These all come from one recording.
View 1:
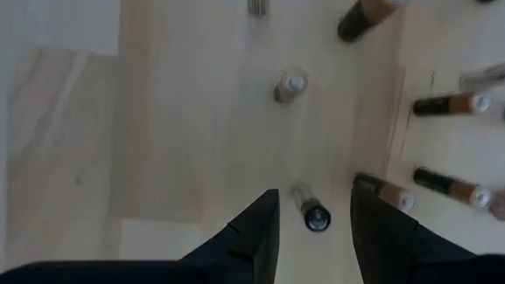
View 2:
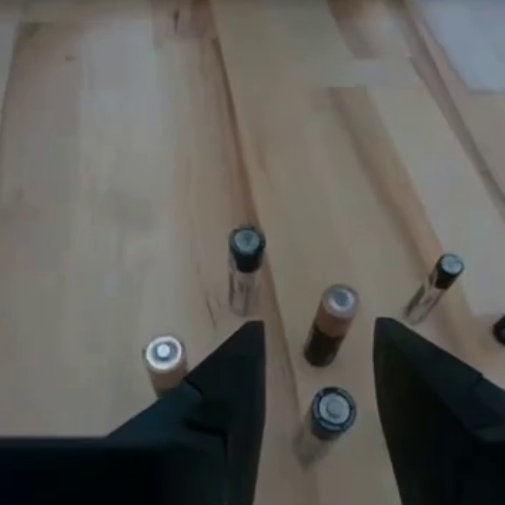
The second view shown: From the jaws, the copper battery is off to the left as seen in the photo.
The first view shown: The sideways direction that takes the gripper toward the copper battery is right.
